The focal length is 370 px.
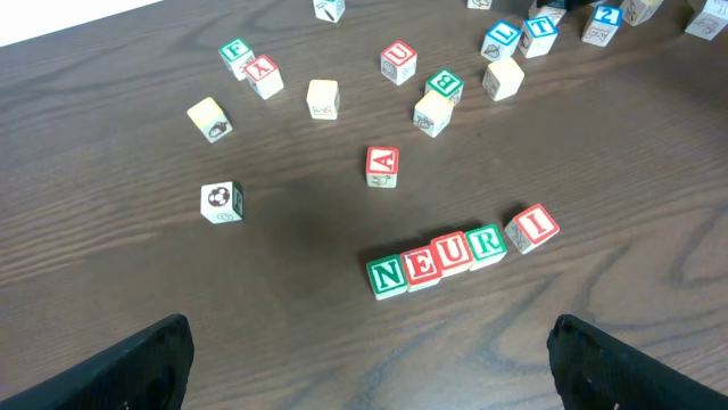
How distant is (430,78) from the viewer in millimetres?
395

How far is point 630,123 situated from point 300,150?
36.0 centimetres

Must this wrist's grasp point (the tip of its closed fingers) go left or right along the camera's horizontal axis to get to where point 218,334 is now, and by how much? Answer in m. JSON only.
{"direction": "left", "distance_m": 0.132}

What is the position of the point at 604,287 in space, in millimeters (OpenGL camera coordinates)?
(216, -74, -332)

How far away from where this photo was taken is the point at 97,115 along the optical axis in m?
0.431

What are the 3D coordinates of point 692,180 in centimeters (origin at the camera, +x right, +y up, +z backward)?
(32.9, 2.5, -36.9)

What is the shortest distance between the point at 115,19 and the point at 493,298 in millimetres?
586

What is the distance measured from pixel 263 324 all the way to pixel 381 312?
0.107 meters

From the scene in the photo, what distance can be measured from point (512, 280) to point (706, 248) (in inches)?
7.34

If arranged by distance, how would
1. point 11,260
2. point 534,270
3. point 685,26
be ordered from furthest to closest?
point 685,26 → point 11,260 → point 534,270

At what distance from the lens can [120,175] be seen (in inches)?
15.68

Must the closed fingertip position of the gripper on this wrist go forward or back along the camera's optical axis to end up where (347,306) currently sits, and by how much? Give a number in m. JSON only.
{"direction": "forward", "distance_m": 0.240}

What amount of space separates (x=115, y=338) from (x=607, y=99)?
559 mm

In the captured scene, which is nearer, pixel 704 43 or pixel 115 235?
pixel 115 235

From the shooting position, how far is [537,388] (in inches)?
11.91

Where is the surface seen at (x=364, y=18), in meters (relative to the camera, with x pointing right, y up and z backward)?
(-0.003, 0.241, -0.476)

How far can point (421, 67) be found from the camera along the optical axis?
1.443 feet

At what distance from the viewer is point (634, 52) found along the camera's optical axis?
1.431 ft

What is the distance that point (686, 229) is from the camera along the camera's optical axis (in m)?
0.350

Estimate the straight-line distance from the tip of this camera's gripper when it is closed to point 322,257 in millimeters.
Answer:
262

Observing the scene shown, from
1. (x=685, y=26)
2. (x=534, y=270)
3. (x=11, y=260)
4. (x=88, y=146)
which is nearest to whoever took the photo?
(x=534, y=270)

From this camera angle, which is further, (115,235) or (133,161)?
(133,161)

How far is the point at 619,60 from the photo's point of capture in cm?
43.2

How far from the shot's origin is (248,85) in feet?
1.441

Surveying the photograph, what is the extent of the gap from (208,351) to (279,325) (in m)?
0.065

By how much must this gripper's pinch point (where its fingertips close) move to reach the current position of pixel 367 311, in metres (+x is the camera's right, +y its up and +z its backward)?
(0.002, -0.061, -0.237)

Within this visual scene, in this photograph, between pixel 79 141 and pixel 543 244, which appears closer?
pixel 543 244
